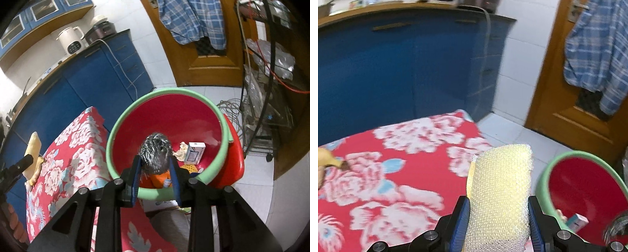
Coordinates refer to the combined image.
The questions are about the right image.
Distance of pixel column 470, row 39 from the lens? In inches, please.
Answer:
approximately 33.4 inches
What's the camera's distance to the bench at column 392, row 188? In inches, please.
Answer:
approximately 9.0 inches
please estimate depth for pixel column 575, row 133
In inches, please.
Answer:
approximately 44.5 inches
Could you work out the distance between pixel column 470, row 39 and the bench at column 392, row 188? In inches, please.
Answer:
approximately 32.4 inches
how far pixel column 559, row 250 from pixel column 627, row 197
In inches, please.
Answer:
approximately 15.0 inches
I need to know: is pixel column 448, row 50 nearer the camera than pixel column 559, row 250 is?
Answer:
no
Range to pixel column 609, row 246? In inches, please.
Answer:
approximately 1.9 inches
